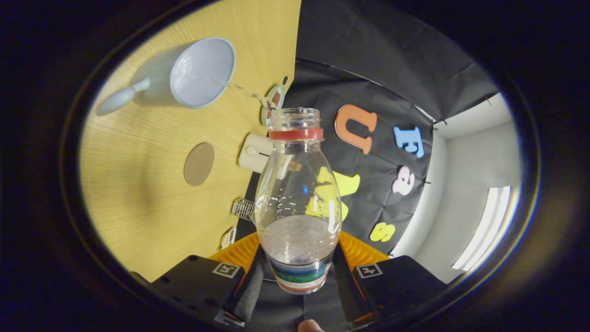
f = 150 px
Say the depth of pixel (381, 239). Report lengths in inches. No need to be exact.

41 inches

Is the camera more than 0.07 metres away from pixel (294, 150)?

yes

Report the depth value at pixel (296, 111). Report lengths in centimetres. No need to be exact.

8 centimetres

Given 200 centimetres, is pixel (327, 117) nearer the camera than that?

yes

